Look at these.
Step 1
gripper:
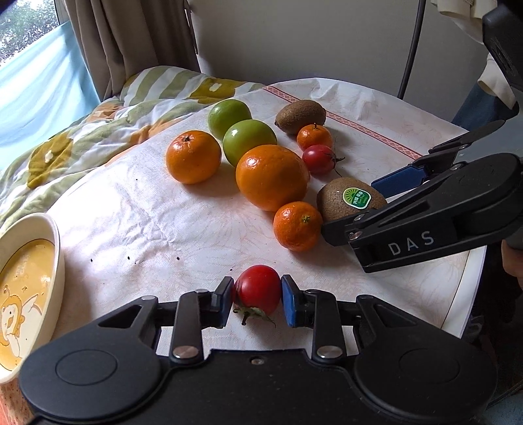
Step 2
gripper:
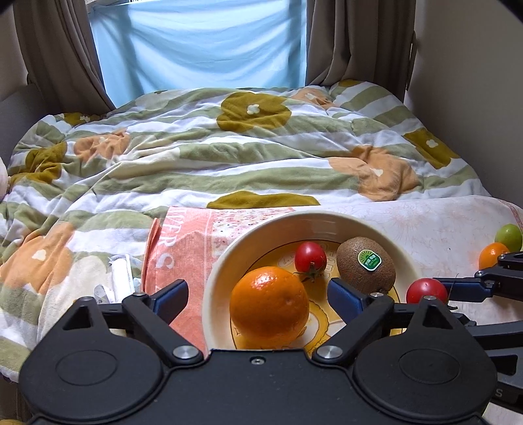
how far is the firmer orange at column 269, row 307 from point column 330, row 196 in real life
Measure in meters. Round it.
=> 0.48
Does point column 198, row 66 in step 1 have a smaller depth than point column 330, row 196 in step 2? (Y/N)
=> N
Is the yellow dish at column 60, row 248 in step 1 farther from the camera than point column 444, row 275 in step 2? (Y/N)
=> N
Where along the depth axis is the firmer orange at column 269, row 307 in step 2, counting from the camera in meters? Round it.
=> 0.14
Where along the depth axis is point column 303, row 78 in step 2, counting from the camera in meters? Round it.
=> 1.23
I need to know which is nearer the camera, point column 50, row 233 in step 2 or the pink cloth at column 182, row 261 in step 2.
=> pink cloth at column 182, row 261 in step 2
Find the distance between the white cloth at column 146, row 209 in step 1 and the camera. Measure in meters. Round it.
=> 0.23
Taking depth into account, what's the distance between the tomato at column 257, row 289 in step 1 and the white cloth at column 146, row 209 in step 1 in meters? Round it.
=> 0.16
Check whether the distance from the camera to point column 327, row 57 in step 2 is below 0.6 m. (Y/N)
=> N
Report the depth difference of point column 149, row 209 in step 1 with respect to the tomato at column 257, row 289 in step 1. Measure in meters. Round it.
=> 0.09
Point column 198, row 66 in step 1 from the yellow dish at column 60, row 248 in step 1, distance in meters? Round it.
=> 1.45
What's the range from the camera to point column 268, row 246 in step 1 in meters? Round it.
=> 0.20
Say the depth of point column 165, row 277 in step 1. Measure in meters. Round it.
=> 0.18
